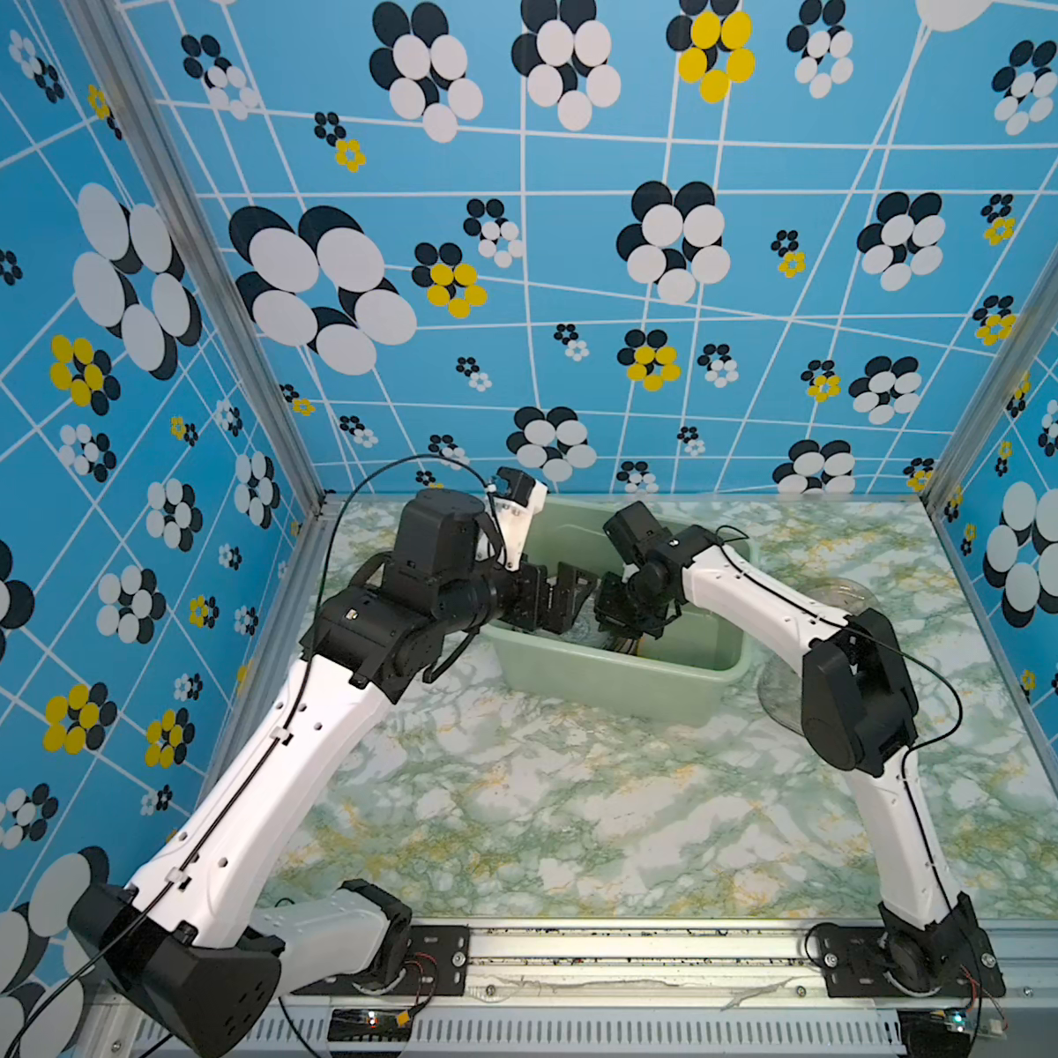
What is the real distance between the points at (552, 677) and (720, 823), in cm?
30.6
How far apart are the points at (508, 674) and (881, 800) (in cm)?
53.1
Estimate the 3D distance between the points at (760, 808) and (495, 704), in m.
0.40
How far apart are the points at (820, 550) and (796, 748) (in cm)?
38.3
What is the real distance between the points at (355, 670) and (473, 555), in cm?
13.6
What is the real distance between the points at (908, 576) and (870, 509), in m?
0.16
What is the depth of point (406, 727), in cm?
94.0
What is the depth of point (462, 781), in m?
0.89
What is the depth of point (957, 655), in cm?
101.5
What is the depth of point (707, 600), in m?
0.70
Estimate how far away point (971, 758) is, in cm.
90.8
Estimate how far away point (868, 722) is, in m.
0.58
